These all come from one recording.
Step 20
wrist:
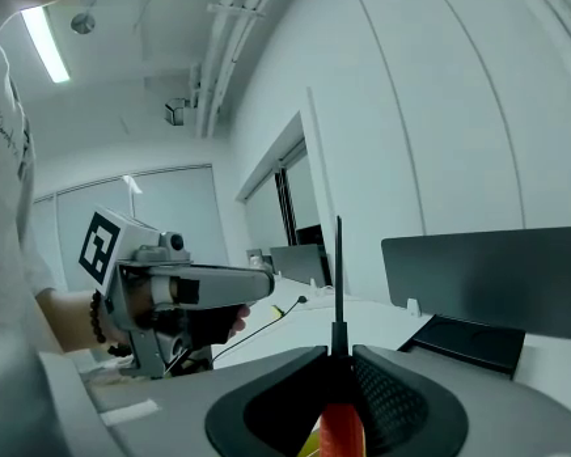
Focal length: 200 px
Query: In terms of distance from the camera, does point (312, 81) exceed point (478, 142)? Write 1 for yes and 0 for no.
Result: 1
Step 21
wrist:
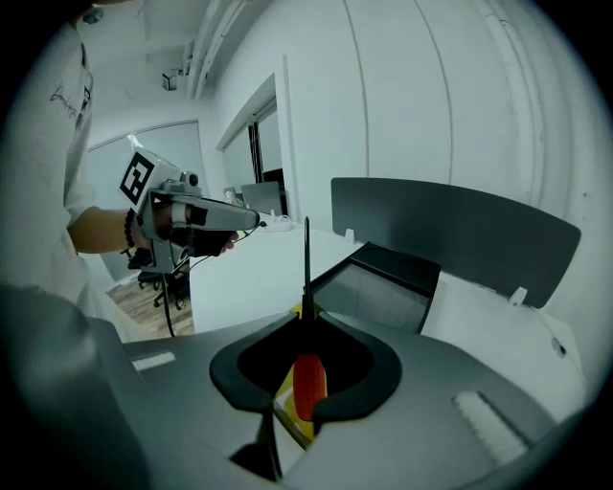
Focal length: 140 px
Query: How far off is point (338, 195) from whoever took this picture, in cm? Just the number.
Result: 52.9
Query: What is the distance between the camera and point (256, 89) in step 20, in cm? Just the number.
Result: 178.1
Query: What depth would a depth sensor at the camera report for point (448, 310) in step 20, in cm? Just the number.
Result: 37.6
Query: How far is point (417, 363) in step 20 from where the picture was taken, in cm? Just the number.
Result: 6.1
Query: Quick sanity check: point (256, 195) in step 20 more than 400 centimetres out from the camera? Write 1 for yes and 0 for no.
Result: 0
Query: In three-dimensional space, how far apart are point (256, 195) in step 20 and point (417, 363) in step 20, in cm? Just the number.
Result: 249.0
